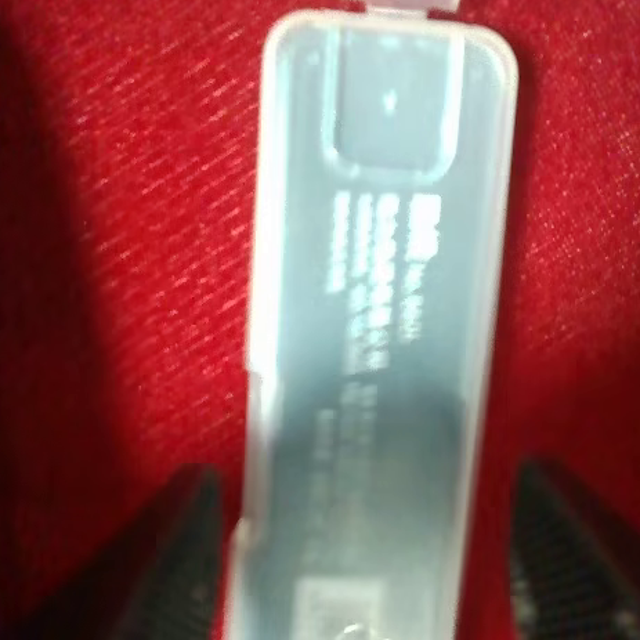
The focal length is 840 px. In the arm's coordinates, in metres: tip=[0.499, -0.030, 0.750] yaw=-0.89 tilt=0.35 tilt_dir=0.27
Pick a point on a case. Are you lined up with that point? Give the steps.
Case: at (375, 322)
Where the gripper would land: (363, 514)
Offset right in the picture ≈ 0.002 m
Offset up in the picture ≈ 0.028 m
Picture right, in the arm's axes = (cos(yaw), sin(yaw)) = (cos(-0.89), sin(-0.89)) = (0.629, -0.777)
Picture up, in the arm's axes = (-sin(yaw), cos(yaw)) = (0.777, 0.629)
Move = offset right × picture right + offset up × picture up = 0.002 × (0.629, -0.777) + 0.028 × (0.777, 0.629) = (0.023, 0.016) m
Target = tip + move = (0.499, -0.030) + (0.023, 0.016) = (0.522, -0.014) m
Distance to move = √(0.023² + 0.016²) = 0.028 m
Lined up (within 0.02 m)? 0.028 ≥ 0.02, so no
